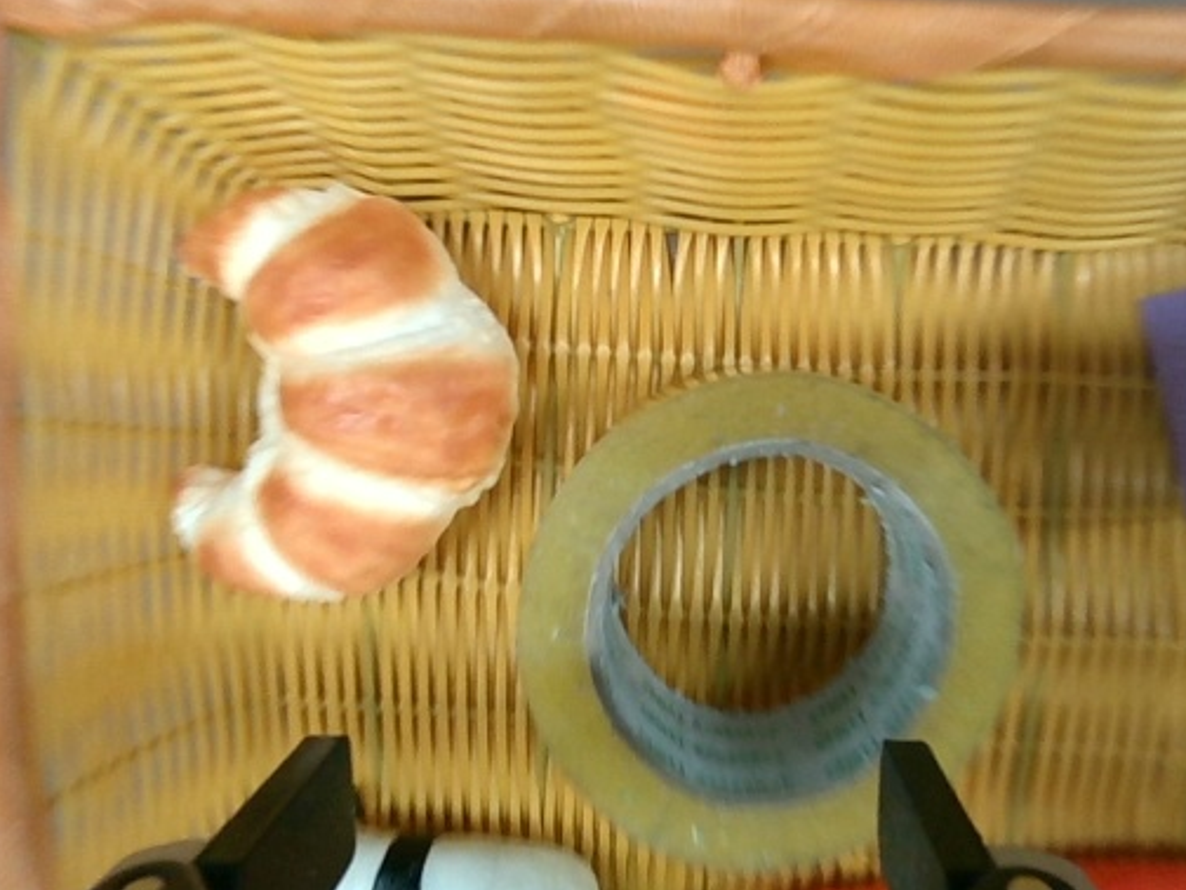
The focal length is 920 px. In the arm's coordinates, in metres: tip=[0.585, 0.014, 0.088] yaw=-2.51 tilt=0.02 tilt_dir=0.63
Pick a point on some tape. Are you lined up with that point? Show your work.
Tape: pixel (747, 792)
Spot straight below the gripper: (632, 702)
Gap right in the image ≈ 0.025 m
Gap up in the image ≈ -0.020 m
Image right, in the arm's axes = (cos(yaw), sin(yaw)) = (cos(-2.51), sin(-2.51)) = (-0.807, -0.590)
Image up, in the arm's axes = (-sin(yaw), cos(yaw)) = (0.590, -0.807)
Move = gap right × image right + gap up × image up = 0.025 × (-0.807, -0.590) + (-0.020) × (0.590, -0.807) = (-0.032, 0.001) m
Goal = tip + move = (0.585, 0.014) + (-0.032, 0.001) = (0.553, 0.015) m
Length of the move = √((-0.032)² + 0.001²) = 0.032 m
Lined up (within 0.02 m)? 0.032 ≥ 0.02, so no
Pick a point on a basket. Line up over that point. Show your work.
Basket: pixel (914, 198)
Spot straight below the gripper: (632, 702)
Gap right in the image ≈ 0.069 m
Gap up in the image ≈ 0.116 m
Image right, in the arm's axes = (cos(yaw), sin(yaw)) = (cos(-2.51), sin(-2.51)) = (-0.807, -0.590)
Image up, in the arm's axes = (-sin(yaw), cos(yaw)) = (0.590, -0.807)
Move = gap right × image right + gap up × image up = 0.069 × (-0.807, -0.590) + 0.116 × (0.590, -0.807) = (0.013, -0.134) m
Goal = tip + move = (0.585, 0.014) + (0.013, -0.134) = (0.598, -0.120) m
Length of the move = √(0.013² + (-0.134)²) = 0.135 m
Lined up before moving (within 0.02 m)? 0.135 ≥ 0.02, so no
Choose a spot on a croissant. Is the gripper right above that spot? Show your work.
Croissant: pixel (391, 370)
Spot straight below the gripper: (632, 702)
Gap right in the image ≈ -0.050 m
Gap up in the image ≈ 0.077 m
Image right, in the arm's axes = (cos(yaw), sin(yaw)) = (cos(-2.51), sin(-2.51)) = (-0.807, -0.590)
Image up, in the arm's axes = (-sin(yaw), cos(yaw)) = (0.590, -0.807)
Move = gap right × image right + gap up × image up = -0.050 × (-0.807, -0.590) + 0.077 × (0.590, -0.807) = (0.086, -0.033) m
Goal = tip + move = (0.585, 0.014) + (0.086, -0.033) = (0.671, -0.019) m
Length of the move = √(0.086² + (-0.033)²) = 0.092 m
Lined up (within 0.02 m)? 0.092 ≥ 0.02, so no
